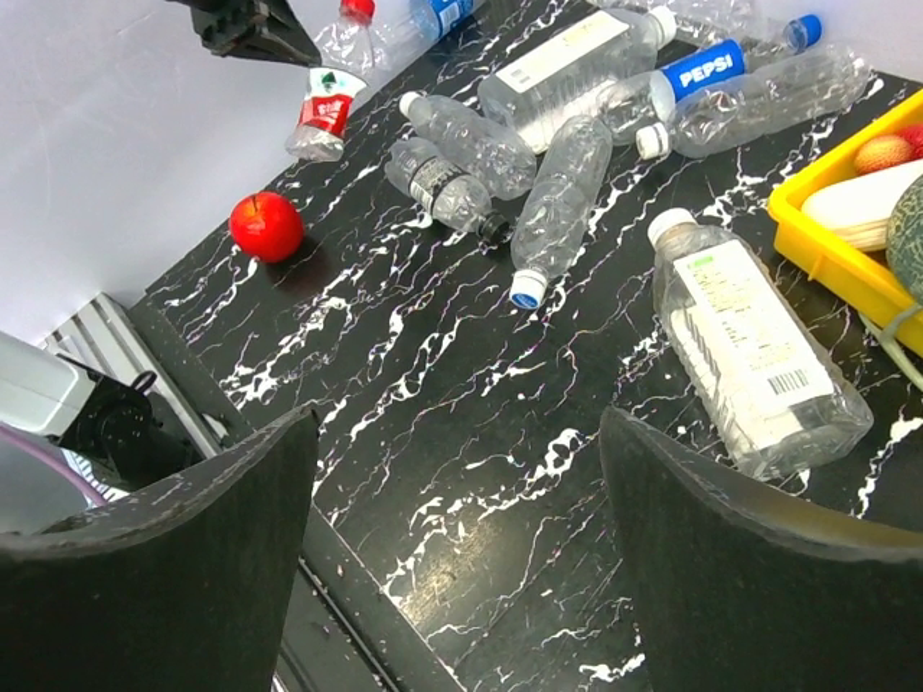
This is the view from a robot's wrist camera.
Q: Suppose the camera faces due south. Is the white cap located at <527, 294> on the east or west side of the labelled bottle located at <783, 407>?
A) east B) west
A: A
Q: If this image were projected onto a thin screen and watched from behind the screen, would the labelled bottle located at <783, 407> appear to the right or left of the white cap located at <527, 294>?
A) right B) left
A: B
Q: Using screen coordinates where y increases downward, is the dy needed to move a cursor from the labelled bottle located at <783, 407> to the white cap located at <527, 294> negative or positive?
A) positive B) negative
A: B
